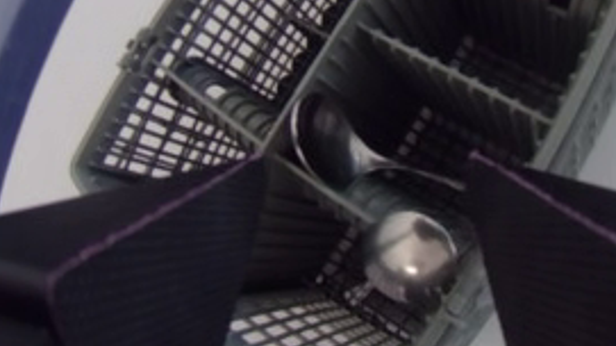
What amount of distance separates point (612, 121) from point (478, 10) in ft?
0.294

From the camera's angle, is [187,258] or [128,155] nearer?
[187,258]

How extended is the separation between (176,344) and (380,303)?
0.178 meters

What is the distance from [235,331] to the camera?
0.167 m

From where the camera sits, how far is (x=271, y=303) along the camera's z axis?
7.90 inches

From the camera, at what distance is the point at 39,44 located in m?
0.073

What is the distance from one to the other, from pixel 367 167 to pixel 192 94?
7.3 cm

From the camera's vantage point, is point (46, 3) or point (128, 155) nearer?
point (46, 3)

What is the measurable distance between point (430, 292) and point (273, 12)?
0.495ft

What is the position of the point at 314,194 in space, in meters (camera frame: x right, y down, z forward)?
(0.002, 0.007, 0.165)

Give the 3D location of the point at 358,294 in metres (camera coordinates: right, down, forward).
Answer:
(0.023, 0.060, 0.248)

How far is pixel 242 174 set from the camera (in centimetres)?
9.7

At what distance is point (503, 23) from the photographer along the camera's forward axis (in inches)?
7.93

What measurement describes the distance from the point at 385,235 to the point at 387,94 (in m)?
0.073

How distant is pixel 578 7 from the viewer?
15.3 centimetres

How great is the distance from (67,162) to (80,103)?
4.7 cm

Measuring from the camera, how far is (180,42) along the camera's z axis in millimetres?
206

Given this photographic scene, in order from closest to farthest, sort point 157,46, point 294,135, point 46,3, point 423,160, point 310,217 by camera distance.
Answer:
point 46,3, point 294,135, point 157,46, point 310,217, point 423,160

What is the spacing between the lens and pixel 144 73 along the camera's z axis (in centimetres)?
19.3

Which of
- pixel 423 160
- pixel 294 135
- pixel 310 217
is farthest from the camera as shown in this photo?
pixel 423 160

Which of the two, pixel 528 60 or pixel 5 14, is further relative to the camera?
pixel 528 60

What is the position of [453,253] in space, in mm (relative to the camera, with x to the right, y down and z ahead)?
(39, 23, 136)

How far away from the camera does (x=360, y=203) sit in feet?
0.536
